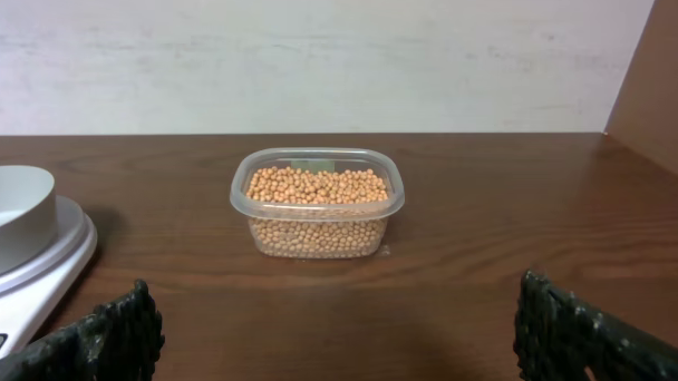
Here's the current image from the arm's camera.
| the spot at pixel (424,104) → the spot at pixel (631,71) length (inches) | 13.4 |
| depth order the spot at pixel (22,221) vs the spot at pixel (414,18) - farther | spot at pixel (414,18) |
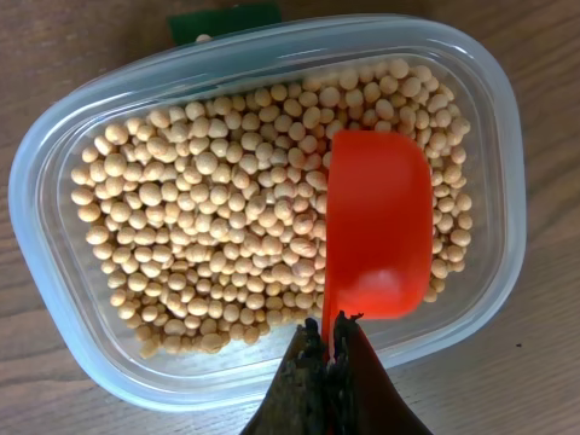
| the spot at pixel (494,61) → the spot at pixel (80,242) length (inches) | 5.7 |
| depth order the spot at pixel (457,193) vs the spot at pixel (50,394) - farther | spot at pixel (50,394) |
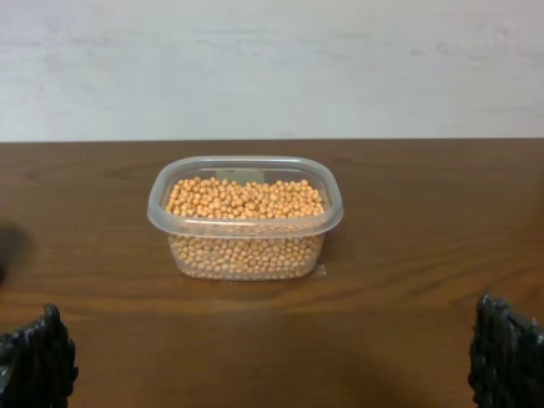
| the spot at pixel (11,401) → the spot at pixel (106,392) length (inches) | 8.2 |
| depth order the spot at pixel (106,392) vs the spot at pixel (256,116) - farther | spot at pixel (256,116) |
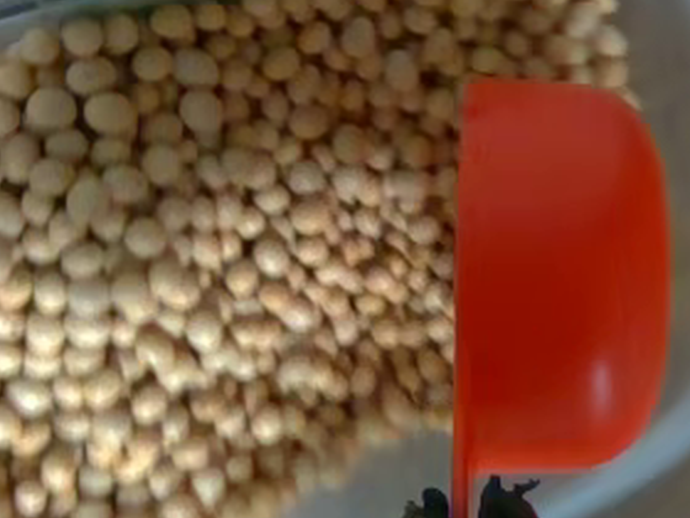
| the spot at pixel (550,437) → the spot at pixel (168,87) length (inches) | 3.4 |
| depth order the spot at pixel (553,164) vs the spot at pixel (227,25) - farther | spot at pixel (227,25) |
